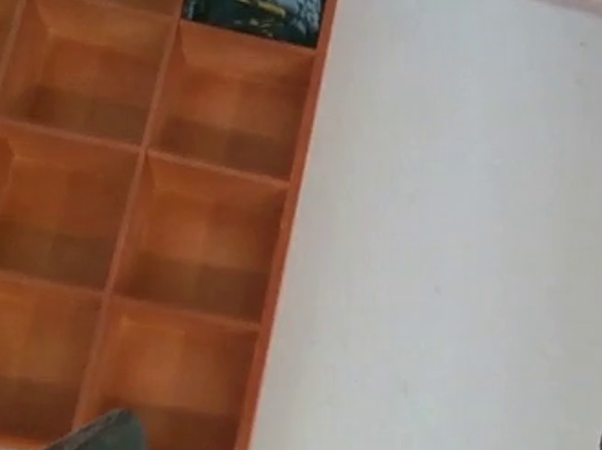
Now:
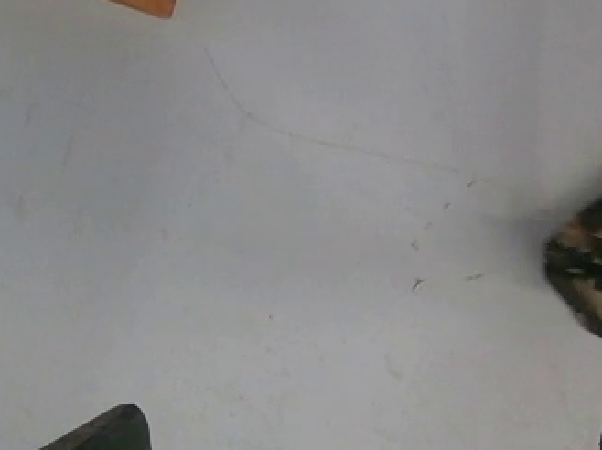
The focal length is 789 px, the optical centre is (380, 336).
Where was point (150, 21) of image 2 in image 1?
out of view
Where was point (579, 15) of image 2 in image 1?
[589, 408]
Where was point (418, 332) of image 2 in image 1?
out of view
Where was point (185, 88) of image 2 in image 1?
out of view
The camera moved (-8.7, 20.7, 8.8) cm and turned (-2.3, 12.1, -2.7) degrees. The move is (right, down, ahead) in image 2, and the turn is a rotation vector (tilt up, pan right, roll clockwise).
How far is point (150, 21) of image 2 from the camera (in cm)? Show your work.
Same point in image 1: out of view, so can't triangulate
Estimated depth ≈ 34.1 cm
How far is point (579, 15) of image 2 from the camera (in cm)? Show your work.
Same point in image 1: (589, 408)
Lens distortion: small
With the camera's turn undone = (589, 408) rotated by (2.3, -12.1, 2.7) degrees = (415, 380)
Parallax in y = 380 - 15 = 365 px
Pixels from centre = 380 - 336 = 44 px
Depth = (focal length * move down - pixels from centre * move ahead) / parallax = (789 * 20.7 - 44 * 8.8) / 365 = (16332.3 - 387.2) / 365 = 15945.1 / 365 = 43.7 cm
